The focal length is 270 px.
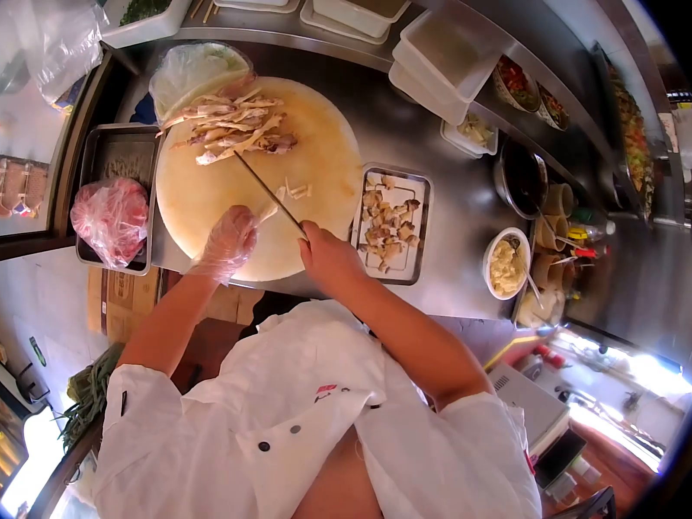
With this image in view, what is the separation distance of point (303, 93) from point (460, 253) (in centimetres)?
63.9

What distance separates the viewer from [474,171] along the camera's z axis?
0.783 meters

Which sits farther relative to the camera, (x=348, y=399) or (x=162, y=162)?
(x=162, y=162)

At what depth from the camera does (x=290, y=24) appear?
0.343m

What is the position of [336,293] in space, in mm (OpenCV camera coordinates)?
(-14, 51, 402)

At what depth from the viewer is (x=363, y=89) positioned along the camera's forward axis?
64.9 cm

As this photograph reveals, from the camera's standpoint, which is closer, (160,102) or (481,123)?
(160,102)

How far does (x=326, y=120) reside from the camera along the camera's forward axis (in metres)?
0.529

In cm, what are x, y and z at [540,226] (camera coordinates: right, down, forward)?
(72.0, -10.9, 77.6)

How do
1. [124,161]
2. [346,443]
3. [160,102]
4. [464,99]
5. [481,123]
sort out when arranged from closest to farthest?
[346,443]
[464,99]
[160,102]
[124,161]
[481,123]

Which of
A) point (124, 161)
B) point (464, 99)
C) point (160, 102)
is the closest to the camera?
point (464, 99)

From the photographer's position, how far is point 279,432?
0.206 metres

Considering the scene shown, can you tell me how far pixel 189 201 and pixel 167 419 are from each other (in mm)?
451

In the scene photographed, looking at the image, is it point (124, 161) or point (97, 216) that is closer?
point (97, 216)

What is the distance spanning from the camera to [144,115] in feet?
1.479

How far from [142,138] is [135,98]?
0.158m

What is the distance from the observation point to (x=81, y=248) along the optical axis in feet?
1.508

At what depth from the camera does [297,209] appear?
0.555 meters

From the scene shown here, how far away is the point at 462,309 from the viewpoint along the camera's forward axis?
0.803m

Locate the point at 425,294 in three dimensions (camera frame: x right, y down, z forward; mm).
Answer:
(230, 100, 734)

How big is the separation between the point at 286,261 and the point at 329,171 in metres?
0.222

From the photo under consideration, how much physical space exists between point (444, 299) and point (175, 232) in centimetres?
75.4

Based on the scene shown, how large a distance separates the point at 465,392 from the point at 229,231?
0.481 metres
